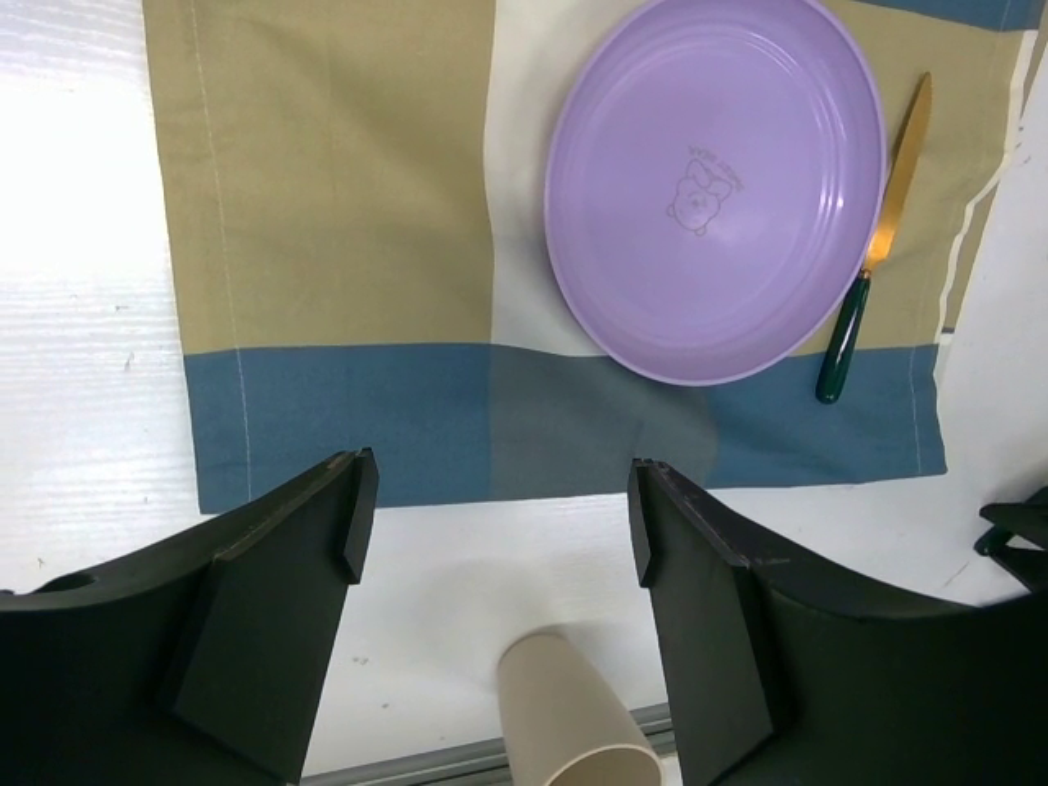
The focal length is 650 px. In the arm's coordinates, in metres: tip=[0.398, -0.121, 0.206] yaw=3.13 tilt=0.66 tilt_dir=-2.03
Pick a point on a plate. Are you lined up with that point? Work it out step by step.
Plate: pixel (713, 180)
Spot straight below the gripper: (394, 327)
Error right in the picture ≈ 0.172 m
Error up in the picture ≈ 0.072 m
Picture right, in the arm's axes = (cos(yaw), sin(yaw)) = (cos(3.13), sin(3.13)) = (-1.000, 0.012)
Picture up, in the arm's axes = (-sin(yaw), cos(yaw)) = (-0.012, -1.000)
Move = error right × picture right + error up × picture up = 0.172 × (-1.000, 0.012) + 0.072 × (-0.012, -1.000) = (-0.173, -0.070) m
Goal = tip + move = (0.398, -0.121) + (-0.173, -0.070) = (0.225, -0.191) m
Length of the move = √((-0.173)² + (-0.070)²) = 0.187 m
Lined up (within 0.02 m)? 0.187 ≥ 0.02, so no
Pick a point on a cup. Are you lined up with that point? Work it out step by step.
Cup: pixel (565, 722)
Spot straight below the gripper: (394, 327)
Error right in the picture ≈ 0.070 m
Error up in the picture ≈ -0.203 m
Picture right, in the arm's axes = (cos(yaw), sin(yaw)) = (cos(3.13), sin(3.13)) = (-1.000, 0.012)
Picture up, in the arm's axes = (-sin(yaw), cos(yaw)) = (-0.012, -1.000)
Move = error right × picture right + error up × picture up = 0.070 × (-1.000, 0.012) + (-0.203) × (-0.012, -1.000) = (-0.068, 0.204) m
Goal = tip + move = (0.398, -0.121) + (-0.068, 0.204) = (0.330, 0.083) m
Length of the move = √((-0.068)² + 0.204²) = 0.215 m
Lined up (within 0.02 m)? 0.215 ≥ 0.02, so no
